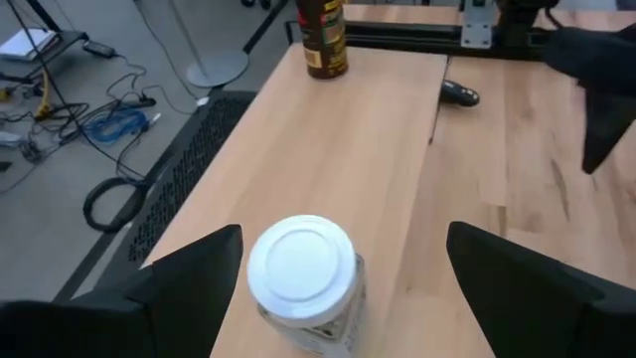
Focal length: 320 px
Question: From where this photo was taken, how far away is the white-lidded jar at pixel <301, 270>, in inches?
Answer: 5.1

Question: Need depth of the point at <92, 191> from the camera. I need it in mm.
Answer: 1519

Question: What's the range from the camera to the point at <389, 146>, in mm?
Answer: 303

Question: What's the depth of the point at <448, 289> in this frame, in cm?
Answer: 36.2

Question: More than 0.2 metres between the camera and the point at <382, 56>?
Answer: yes

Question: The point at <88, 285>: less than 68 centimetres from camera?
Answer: no

